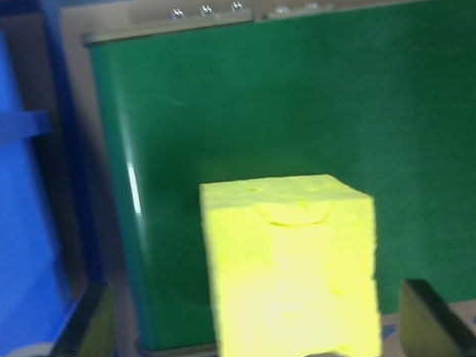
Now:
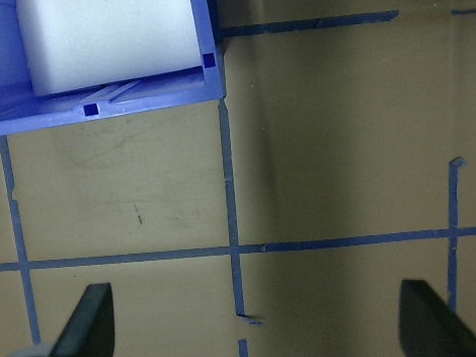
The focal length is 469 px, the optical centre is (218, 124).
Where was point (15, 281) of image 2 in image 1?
out of view
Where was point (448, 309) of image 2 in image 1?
on the gripper
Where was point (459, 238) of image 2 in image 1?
out of view
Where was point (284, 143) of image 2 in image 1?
out of view
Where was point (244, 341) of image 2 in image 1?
out of view
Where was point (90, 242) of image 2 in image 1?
out of view
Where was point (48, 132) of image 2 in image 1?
out of view
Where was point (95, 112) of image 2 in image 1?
out of view
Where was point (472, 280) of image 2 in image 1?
out of view
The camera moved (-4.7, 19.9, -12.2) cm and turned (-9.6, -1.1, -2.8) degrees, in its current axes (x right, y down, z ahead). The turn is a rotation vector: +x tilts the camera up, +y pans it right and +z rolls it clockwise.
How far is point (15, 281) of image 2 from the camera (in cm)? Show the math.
In image 1: out of view, so can't triangulate
Depth by eye ≈ 54.6 cm
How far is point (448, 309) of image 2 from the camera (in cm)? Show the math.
In image 1: it moves with the camera, so can't triangulate
Depth by eye ≈ 12.3 cm
